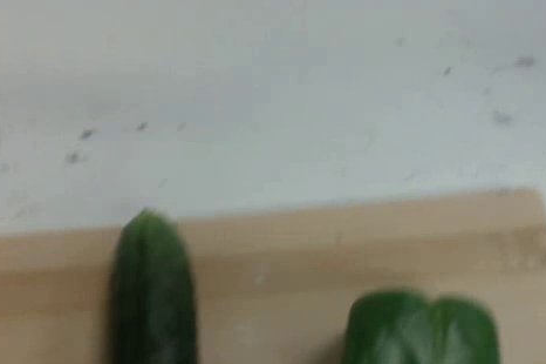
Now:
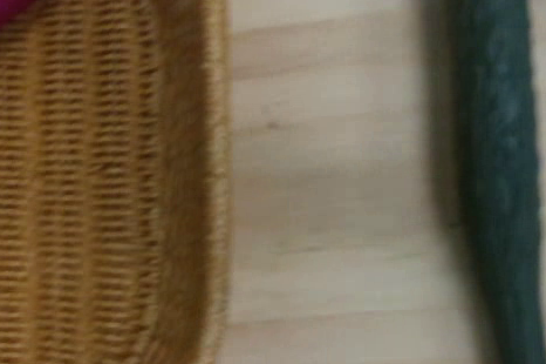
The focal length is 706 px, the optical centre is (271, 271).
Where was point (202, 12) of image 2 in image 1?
out of view
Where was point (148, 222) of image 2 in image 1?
out of view
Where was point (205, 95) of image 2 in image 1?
out of view
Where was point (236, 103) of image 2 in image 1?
out of view
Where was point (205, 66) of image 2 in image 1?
out of view
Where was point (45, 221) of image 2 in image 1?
out of view
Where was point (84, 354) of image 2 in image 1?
out of view
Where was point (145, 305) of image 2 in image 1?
out of view
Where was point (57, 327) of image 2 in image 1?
out of view
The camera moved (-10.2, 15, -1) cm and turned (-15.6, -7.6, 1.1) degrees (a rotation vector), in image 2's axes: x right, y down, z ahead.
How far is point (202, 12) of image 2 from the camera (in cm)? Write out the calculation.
In image 1: out of view, so can't triangulate
Depth ≈ 28.4 cm
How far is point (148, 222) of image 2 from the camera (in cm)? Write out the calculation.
In image 1: out of view, so can't triangulate
Depth ≈ 34.7 cm
